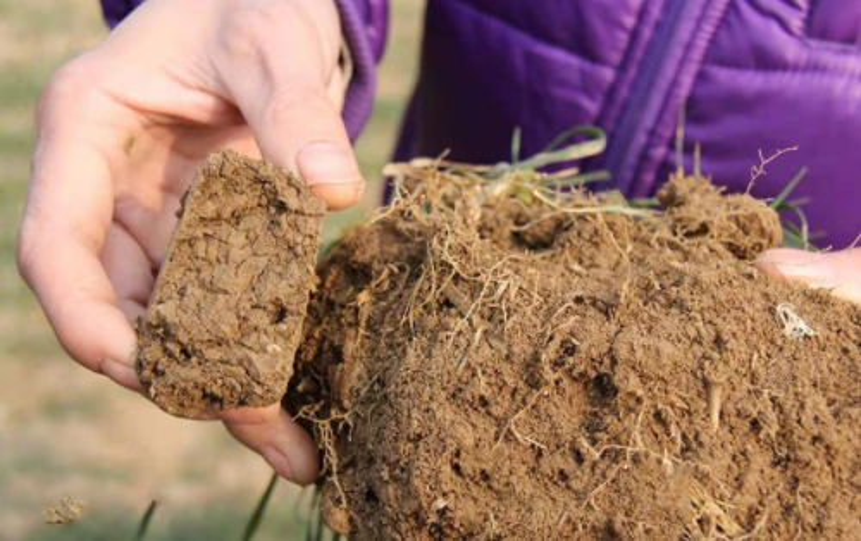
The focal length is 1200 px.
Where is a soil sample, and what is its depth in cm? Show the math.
Pixel: (233, 290)
Edges: (192, 414), (271, 166)
Size in the image = √((271 - 192)² + (414 - 166)²) = 260 px
True size ≈ 5.7 cm
Distance from the camera = focal length × true size / size in the image = 1200 × 5.7 / 260 = 26.3 cm
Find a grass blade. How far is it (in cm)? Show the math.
Pixel: (570, 149)
Edges: (517, 167), (605, 135)
Size in the image = √((605 - 517)² + (167 - 135)²) = 94 px
True size ≈ 2.7 cm
Distance from the camera = focal length × true size / size in the image = 1200 × 2.7 / 94 = 34.5 cm
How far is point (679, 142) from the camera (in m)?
0.375
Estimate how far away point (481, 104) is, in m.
0.418
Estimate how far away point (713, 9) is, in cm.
36.4
